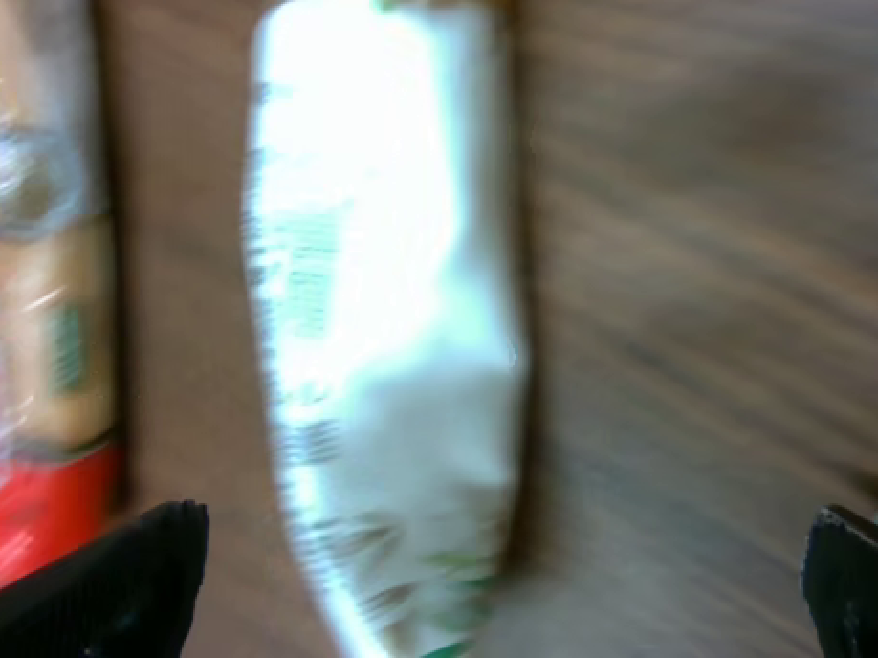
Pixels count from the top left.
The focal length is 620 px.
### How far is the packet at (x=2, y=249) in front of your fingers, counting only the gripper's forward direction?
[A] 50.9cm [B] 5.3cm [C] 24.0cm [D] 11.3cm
D

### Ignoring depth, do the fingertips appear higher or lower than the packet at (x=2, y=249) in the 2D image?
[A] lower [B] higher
A

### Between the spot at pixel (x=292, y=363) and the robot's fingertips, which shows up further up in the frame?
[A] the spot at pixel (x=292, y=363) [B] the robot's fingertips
A

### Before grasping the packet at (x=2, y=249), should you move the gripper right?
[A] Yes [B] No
B

